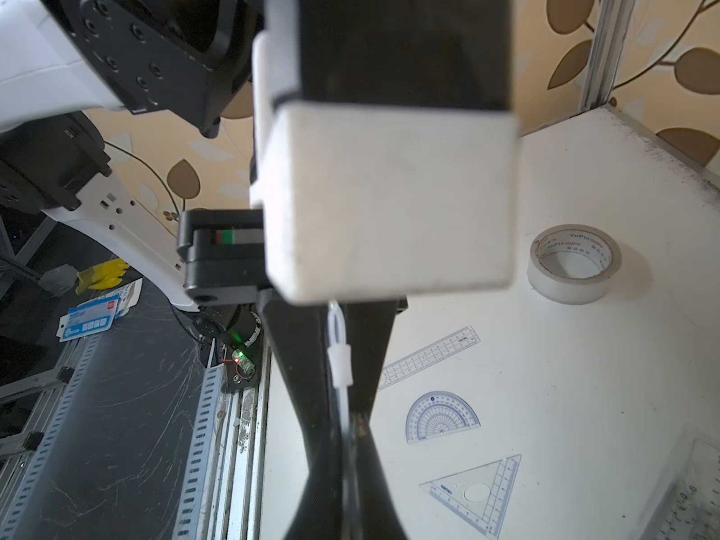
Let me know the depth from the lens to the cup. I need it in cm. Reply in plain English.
I'd need a view that shows the cup, and this one doesn't.
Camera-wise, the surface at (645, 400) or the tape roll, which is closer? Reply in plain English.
The surface at (645, 400) sits closer.
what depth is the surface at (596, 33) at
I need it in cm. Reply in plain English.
57.7 cm.
